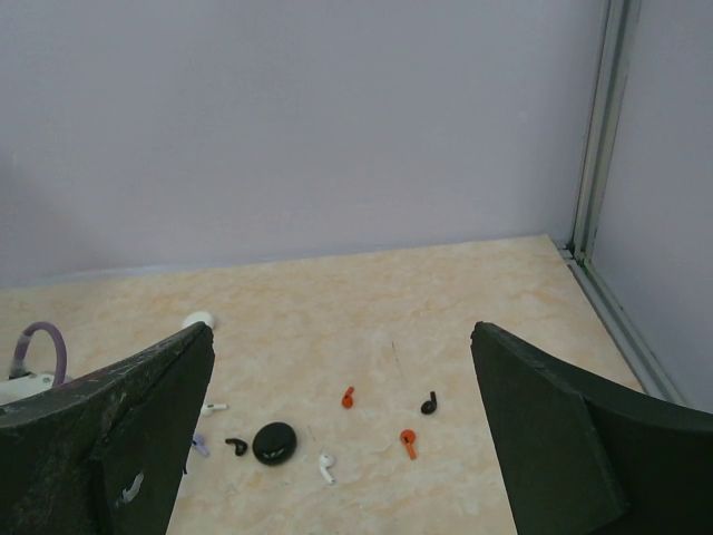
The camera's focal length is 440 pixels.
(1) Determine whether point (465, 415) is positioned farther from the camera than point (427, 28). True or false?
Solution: False.
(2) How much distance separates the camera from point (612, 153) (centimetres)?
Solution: 63.5
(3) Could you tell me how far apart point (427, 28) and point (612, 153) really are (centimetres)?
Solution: 32.4
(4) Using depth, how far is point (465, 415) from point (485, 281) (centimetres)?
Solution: 25.1
